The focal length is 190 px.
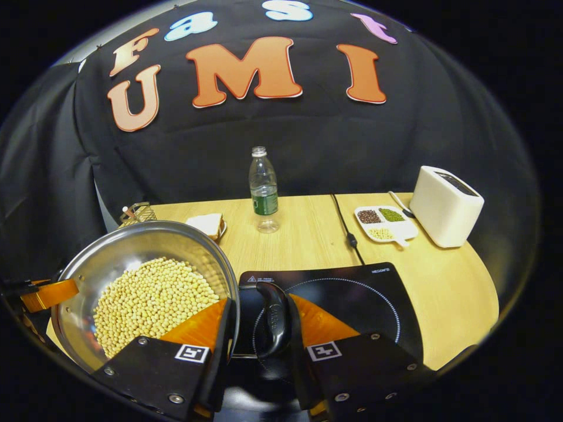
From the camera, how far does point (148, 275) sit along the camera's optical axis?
195 mm

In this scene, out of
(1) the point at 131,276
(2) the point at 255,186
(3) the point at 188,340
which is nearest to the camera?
(3) the point at 188,340

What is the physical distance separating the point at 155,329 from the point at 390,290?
307 mm

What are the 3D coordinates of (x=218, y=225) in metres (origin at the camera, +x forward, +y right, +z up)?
(0.411, -0.144, -0.037)

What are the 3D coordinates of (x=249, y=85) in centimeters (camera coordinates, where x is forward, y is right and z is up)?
(43.5, -7.8, 42.7)

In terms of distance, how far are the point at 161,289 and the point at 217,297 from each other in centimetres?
8.2

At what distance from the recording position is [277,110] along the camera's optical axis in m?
0.486

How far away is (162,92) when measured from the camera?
41.1 centimetres

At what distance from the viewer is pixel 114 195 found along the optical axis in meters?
0.601

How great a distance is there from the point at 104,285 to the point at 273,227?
377mm

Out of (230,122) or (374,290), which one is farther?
(230,122)

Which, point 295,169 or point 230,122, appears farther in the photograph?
point 295,169

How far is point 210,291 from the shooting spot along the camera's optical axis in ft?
0.595

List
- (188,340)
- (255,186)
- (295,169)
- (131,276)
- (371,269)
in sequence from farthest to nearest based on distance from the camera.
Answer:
(295,169), (255,186), (371,269), (131,276), (188,340)

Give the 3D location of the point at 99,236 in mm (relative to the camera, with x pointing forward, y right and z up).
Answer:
(533, -816, -127)

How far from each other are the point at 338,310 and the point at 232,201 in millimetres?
495

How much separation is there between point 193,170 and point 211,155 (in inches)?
3.82

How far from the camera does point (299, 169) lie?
59.5 centimetres

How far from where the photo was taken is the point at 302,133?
1.737ft

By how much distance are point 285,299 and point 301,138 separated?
0.532 metres

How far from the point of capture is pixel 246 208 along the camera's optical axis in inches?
21.74

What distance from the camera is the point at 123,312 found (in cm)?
13.4

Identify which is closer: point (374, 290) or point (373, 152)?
point (374, 290)
